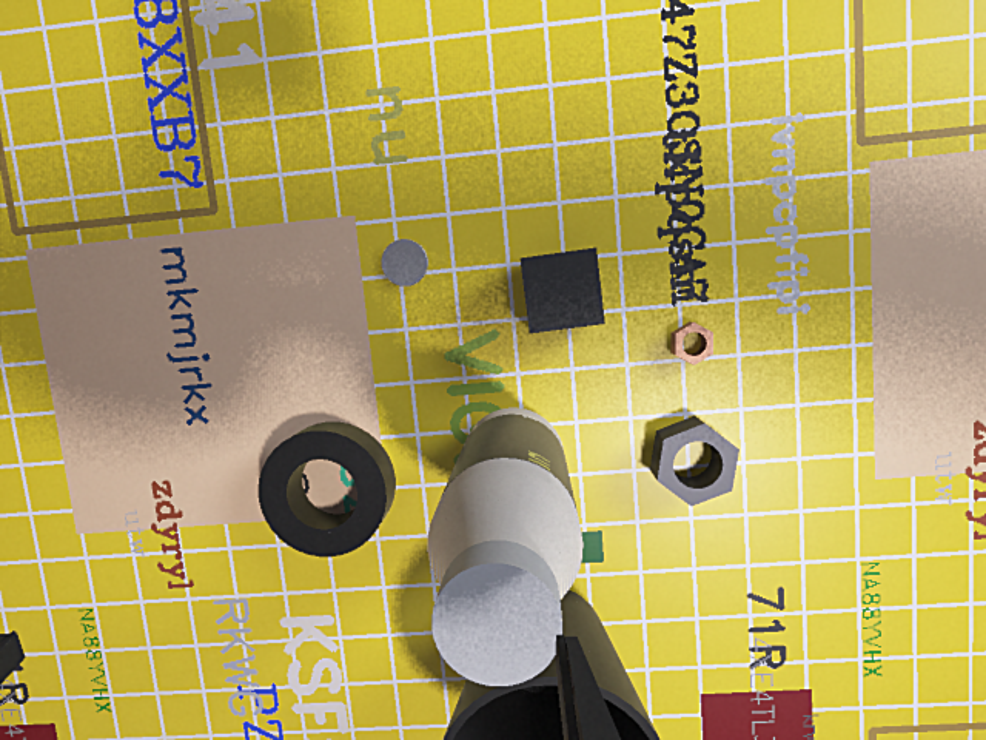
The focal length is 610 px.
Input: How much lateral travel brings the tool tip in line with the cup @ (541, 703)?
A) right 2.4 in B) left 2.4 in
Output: A
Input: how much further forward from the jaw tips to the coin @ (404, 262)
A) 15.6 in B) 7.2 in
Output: B
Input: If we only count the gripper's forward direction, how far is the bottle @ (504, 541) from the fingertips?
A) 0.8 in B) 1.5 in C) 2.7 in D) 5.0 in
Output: B
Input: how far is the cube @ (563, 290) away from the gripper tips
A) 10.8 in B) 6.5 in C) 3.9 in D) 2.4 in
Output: B
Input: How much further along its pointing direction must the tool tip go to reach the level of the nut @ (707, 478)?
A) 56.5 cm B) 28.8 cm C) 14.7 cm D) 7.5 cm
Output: C
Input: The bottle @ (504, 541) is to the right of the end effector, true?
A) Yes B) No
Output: A
